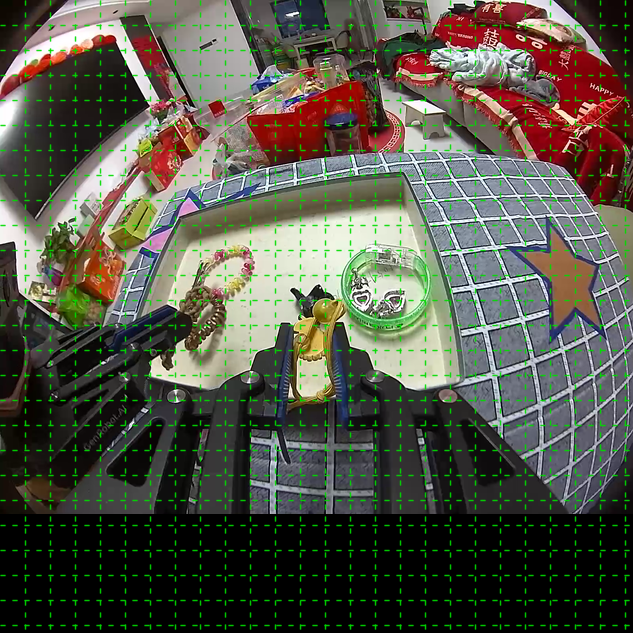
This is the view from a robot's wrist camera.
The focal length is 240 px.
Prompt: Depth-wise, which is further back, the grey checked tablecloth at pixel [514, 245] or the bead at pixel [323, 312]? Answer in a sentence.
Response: Between the grey checked tablecloth at pixel [514, 245] and the bead at pixel [323, 312], the object deeper in the scene is the grey checked tablecloth.

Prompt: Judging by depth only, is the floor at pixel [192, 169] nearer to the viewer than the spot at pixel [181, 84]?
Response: Yep

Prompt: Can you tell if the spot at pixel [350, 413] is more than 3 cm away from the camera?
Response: Yep

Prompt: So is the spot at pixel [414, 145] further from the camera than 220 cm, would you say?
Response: Nope

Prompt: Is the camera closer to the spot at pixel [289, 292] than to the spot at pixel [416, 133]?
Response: Yep

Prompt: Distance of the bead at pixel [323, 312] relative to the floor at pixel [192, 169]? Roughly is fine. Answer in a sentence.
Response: From the floor at pixel [192, 169] to the bead at pixel [323, 312] it is 222 cm.

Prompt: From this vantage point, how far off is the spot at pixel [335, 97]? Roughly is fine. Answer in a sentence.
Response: The spot at pixel [335, 97] is at a depth of 55 cm.

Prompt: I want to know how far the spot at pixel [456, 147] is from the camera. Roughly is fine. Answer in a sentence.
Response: The distance between the camera and the spot at pixel [456, 147] comes out to 115 cm.

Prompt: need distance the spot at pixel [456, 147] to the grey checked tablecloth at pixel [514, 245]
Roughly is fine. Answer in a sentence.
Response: The direct distance between the spot at pixel [456, 147] and the grey checked tablecloth at pixel [514, 245] works out to 139 cm.

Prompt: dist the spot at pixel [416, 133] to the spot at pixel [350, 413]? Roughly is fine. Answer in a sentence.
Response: Taking depth into account, the spot at pixel [416, 133] and the spot at pixel [350, 413] are 172 cm apart.

